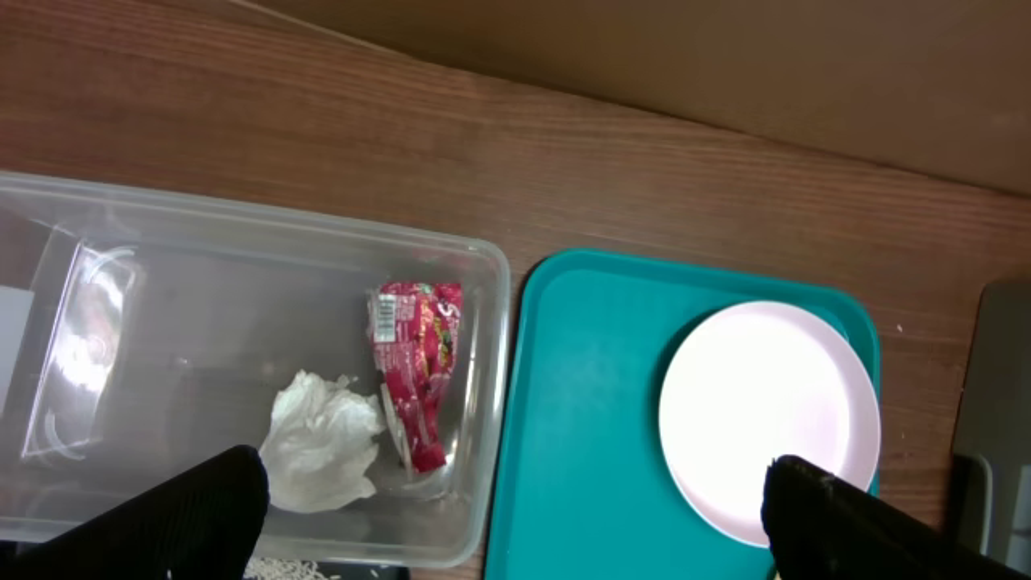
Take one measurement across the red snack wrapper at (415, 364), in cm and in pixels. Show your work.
Actual span ≈ 12.8 cm
Edge pixels: (415, 284), (415, 471)
Span in the image = 471 − 284 = 187 px
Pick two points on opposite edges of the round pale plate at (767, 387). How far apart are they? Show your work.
Actual span ≈ 18.5 cm
Edge pixels: (670, 470), (860, 361)
Span in the image = √((860 − 670)² + (470 − 361)²) = 219 px
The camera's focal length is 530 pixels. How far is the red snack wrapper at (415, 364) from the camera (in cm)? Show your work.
Depth = focal length × actual span ÷ span in the image = 530 × 12.8 ÷ 187 = 36.3 cm
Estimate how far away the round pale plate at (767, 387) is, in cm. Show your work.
Depth = focal length × actual span ÷ span in the image = 530 × 18.5 ÷ 219 = 44.8 cm
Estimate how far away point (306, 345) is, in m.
0.39
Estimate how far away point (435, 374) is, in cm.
37.9
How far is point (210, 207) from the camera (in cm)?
29.6
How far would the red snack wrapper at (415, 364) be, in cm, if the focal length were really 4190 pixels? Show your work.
Depth = focal length × actual span ÷ span in the image = 4190 × 12.8 ÷ 187 = 286.8 cm
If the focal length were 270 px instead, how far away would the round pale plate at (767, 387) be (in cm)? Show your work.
Depth = focal length × actual span ÷ span in the image = 270 × 18.5 ÷ 219 = 22.8 cm
